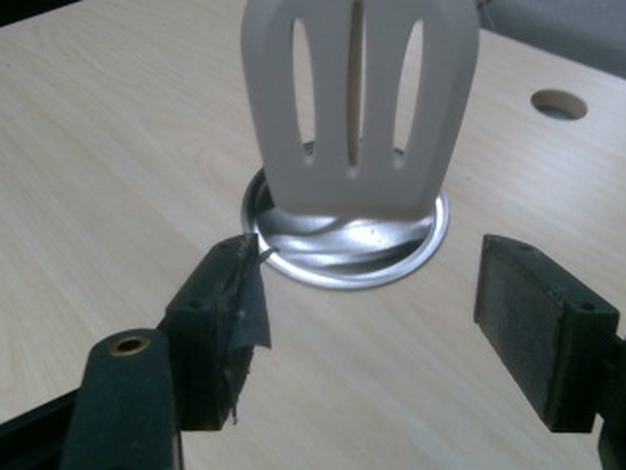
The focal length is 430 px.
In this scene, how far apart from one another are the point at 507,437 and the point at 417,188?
142 millimetres

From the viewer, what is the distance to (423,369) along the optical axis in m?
0.232

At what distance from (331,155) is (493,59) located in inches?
14.44

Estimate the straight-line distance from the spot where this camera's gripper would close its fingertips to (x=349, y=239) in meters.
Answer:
0.173

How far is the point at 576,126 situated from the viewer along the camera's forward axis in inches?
14.21

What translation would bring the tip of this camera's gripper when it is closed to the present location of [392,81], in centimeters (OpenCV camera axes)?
(1.3, -5.8, 2.5)

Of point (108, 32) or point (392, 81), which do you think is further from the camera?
point (108, 32)

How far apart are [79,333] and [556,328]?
0.262m

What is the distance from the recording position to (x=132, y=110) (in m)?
0.397

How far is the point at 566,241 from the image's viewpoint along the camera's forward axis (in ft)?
0.927

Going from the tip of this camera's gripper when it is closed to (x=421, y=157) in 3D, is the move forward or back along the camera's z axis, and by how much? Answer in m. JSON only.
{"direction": "forward", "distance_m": 0.040}

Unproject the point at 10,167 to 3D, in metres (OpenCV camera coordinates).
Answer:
(-0.247, -0.055, 0.354)

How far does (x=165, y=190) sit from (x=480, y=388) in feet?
0.838

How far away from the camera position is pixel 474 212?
0.987ft

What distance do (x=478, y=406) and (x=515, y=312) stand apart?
0.160 m

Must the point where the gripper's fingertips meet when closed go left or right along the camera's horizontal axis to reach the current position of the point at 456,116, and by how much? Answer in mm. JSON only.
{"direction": "right", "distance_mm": 36}

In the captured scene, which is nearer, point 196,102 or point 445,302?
point 445,302

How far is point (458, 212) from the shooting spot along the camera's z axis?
11.87 inches

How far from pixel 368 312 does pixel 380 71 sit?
0.512ft

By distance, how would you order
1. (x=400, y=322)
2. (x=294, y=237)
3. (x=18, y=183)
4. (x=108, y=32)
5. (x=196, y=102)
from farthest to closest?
(x=108, y=32), (x=196, y=102), (x=18, y=183), (x=294, y=237), (x=400, y=322)

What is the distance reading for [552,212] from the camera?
0.299 m

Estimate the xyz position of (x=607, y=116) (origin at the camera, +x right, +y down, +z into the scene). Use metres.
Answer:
(0.264, -0.106, 0.369)

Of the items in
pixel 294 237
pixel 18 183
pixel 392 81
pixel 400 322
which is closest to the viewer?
pixel 392 81

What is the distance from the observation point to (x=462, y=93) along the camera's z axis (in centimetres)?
13.7

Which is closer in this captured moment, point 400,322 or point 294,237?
point 400,322

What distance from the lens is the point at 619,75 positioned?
163.0 cm

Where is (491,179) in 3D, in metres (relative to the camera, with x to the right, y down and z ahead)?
(0.138, -0.043, 0.322)
